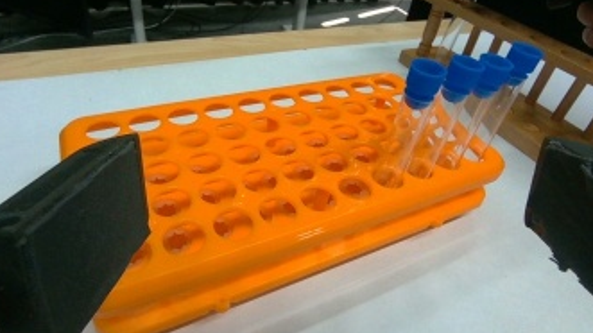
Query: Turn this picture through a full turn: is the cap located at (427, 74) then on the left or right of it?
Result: right
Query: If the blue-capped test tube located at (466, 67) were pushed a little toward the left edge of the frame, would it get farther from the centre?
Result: no
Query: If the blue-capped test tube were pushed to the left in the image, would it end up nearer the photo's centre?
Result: yes
